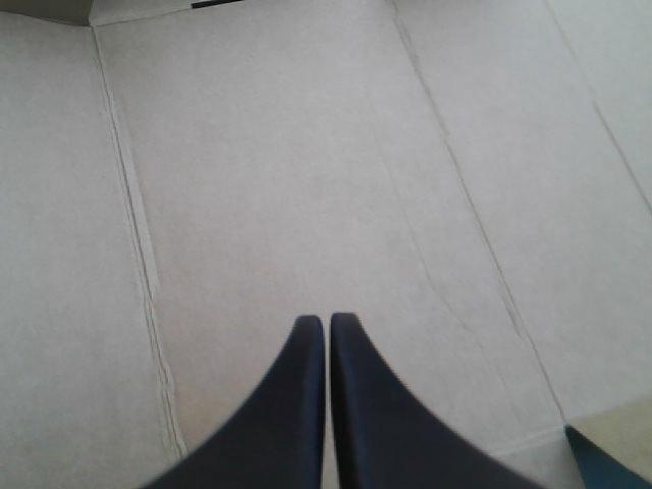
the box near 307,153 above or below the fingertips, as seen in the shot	Above
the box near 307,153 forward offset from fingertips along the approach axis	18.3 centimeters
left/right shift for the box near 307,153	Left 0.9 centimeters
